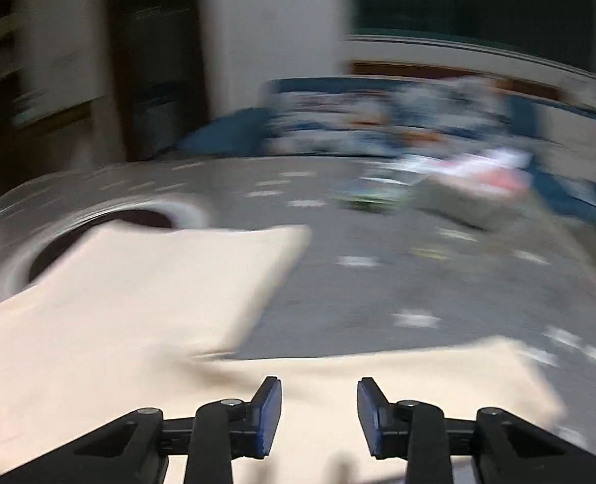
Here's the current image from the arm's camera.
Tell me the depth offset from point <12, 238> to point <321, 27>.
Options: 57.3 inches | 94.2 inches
57.3 inches
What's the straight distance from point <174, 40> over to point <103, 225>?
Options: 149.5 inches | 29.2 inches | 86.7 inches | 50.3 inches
149.5 inches
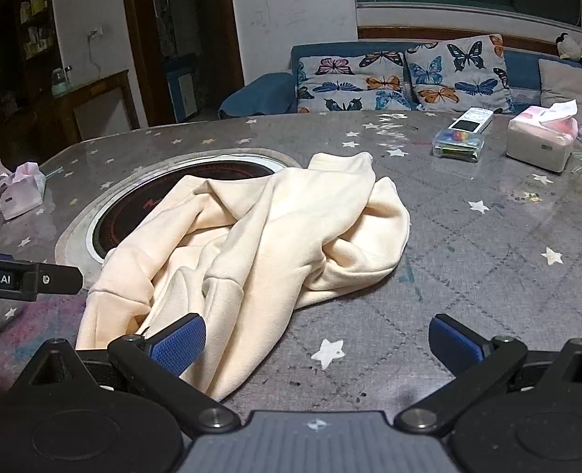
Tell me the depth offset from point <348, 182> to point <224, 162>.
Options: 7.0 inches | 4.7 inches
7.0 inches
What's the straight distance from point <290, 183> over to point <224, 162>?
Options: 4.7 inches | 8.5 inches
8.5 inches
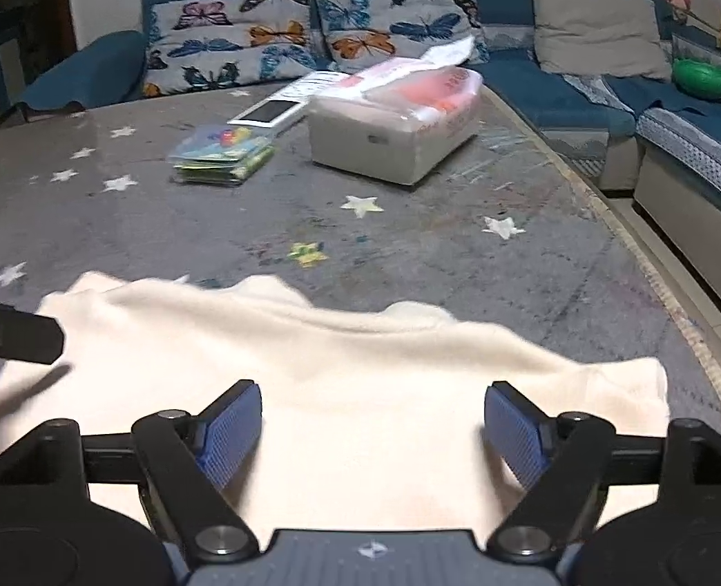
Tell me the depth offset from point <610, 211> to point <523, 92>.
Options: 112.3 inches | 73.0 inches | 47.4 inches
47.4 inches
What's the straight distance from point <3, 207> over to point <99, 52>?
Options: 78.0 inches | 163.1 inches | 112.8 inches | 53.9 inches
53.9 inches
